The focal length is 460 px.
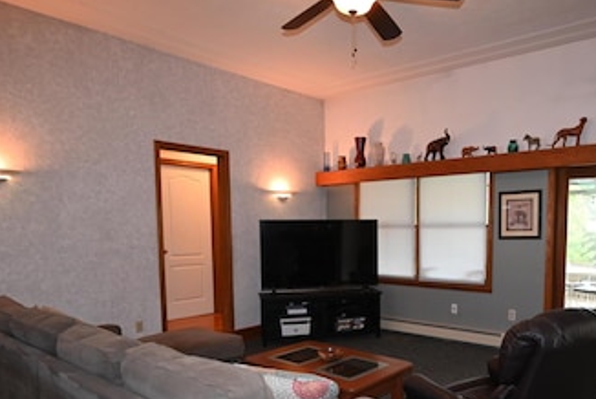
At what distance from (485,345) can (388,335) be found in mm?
1216

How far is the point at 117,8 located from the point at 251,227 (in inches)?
101

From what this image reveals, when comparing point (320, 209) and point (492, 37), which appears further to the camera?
point (320, 209)

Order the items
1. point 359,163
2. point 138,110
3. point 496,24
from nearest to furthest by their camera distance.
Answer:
1. point 496,24
2. point 138,110
3. point 359,163

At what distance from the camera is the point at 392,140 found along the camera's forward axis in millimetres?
5991

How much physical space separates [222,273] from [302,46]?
8.72 ft

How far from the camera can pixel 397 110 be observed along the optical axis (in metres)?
5.99

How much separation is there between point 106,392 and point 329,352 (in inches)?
76.6

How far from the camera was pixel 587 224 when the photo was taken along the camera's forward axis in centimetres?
427

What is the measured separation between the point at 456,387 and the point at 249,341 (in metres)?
3.61

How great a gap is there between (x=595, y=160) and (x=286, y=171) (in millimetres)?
3671

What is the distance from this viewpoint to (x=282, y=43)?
4.91 metres

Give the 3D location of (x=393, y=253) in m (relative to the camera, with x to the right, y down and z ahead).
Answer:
(1.32, 0.74, 5.95)

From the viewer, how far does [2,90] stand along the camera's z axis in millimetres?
4267

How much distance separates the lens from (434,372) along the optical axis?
3.97 meters

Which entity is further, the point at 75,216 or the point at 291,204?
the point at 291,204

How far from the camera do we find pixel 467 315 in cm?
504

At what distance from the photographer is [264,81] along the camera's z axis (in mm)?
6094

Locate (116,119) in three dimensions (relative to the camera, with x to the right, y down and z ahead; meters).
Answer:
(-1.65, -0.69, 4.87)

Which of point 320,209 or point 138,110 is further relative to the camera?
point 320,209

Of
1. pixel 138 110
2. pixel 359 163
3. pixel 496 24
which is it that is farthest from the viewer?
pixel 359 163

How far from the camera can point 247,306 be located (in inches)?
225

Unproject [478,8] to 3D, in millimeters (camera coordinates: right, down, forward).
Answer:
(1553, -1582, 3941)
